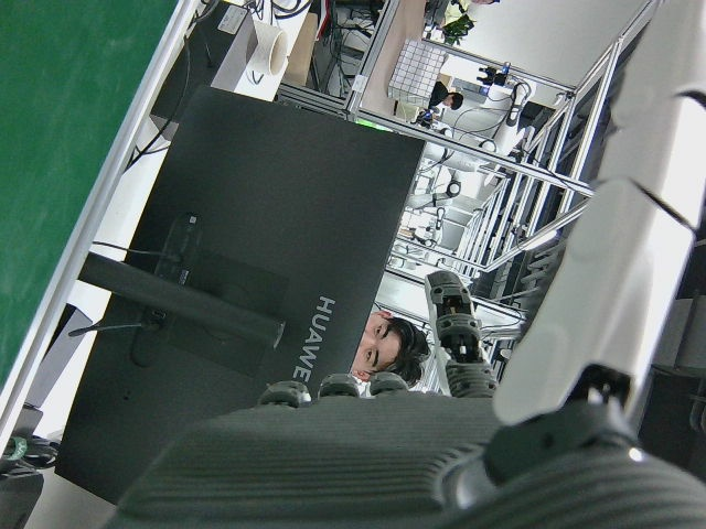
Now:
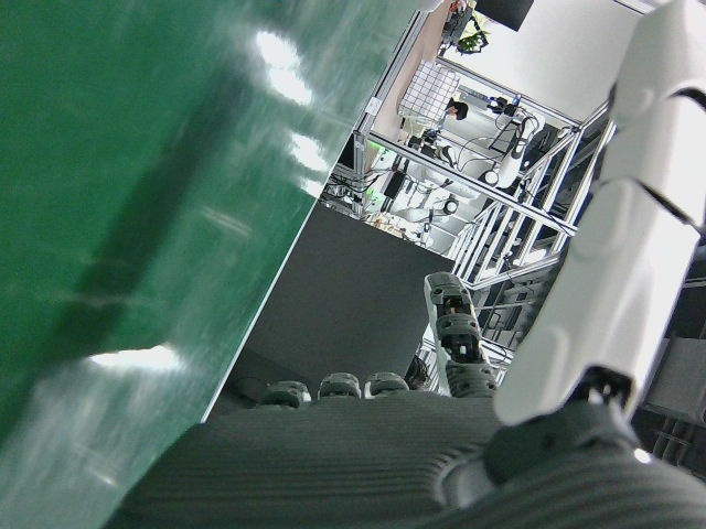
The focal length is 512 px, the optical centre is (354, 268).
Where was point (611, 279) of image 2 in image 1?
moved
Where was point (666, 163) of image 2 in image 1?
moved
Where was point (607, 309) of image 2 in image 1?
moved
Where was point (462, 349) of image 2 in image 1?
on the gripper
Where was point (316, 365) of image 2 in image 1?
[294, 261]
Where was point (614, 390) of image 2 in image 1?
on the gripper
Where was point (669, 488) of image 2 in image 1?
on the gripper
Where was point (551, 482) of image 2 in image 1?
on the gripper
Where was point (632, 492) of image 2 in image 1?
on the gripper
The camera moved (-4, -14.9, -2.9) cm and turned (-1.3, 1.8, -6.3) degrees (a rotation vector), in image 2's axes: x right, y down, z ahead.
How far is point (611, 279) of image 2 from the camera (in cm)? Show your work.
In image 1: it moved, so can't triangulate
Estimated depth: about 7.5 cm
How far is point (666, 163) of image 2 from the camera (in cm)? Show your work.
In image 1: it moved, so can't triangulate
Estimated depth: about 7.6 cm
